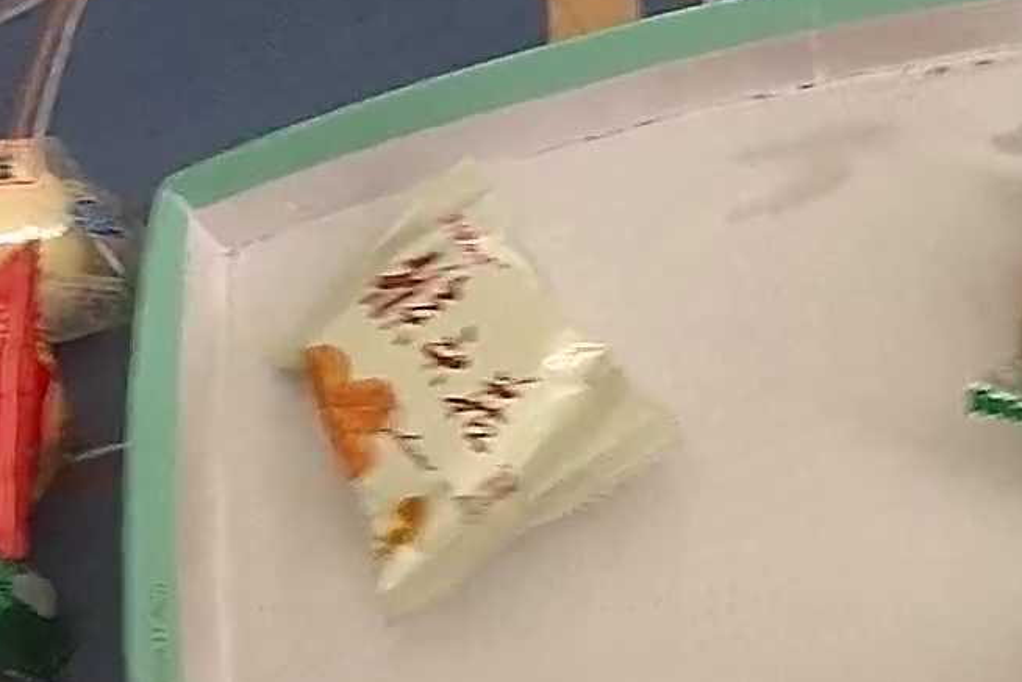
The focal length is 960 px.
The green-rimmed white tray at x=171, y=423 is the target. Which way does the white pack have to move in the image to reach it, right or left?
left
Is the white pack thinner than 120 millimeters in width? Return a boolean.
True
